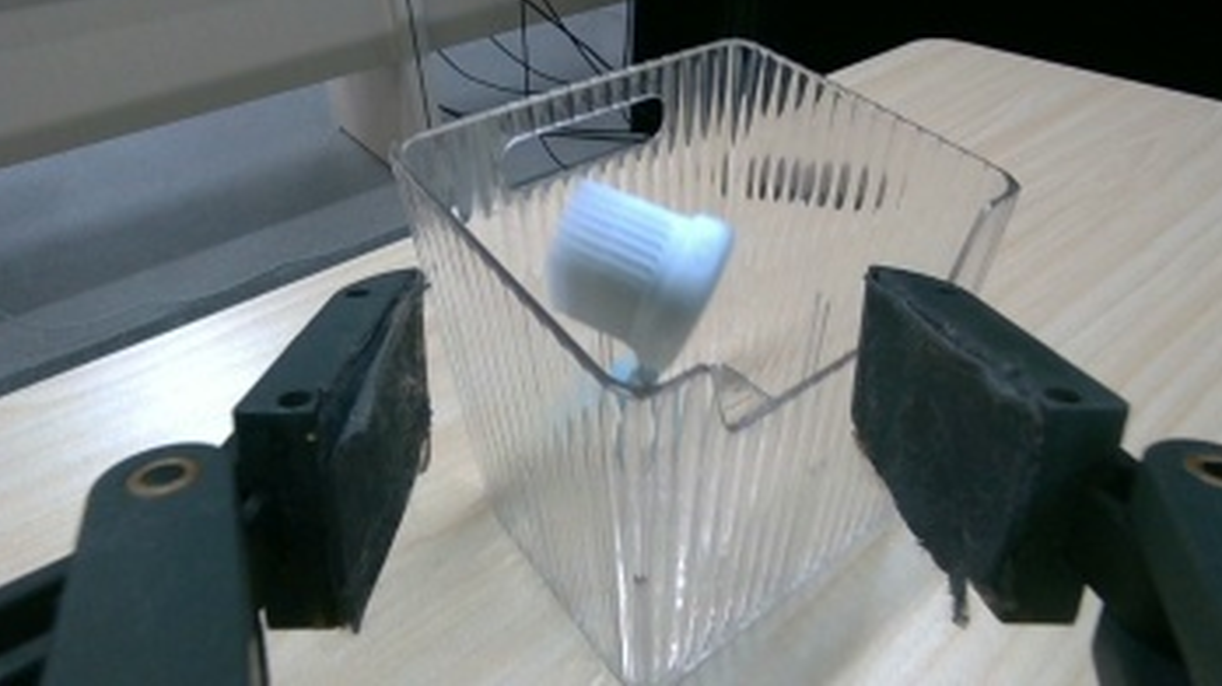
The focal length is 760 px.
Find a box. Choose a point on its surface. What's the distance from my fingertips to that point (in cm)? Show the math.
Where the fingertips would meet: at (649, 317), depth ≈ 11.4 cm
Box: at (684, 491), depth ≈ 13.3 cm
Forward = object depth − fingertip depth = 13.3 − 11.4 = 1.9 cm
Right of the fingertips ≈ 0.8 cm
Down from the fingertips ≈ 3.2 cm
Straight-line distance = √(forward² + right² + down²) = √(1.9² + 0.8² + 3.2²) = 3.8 cm
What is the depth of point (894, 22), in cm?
118.5
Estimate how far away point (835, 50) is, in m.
1.302
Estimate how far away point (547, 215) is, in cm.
20.3
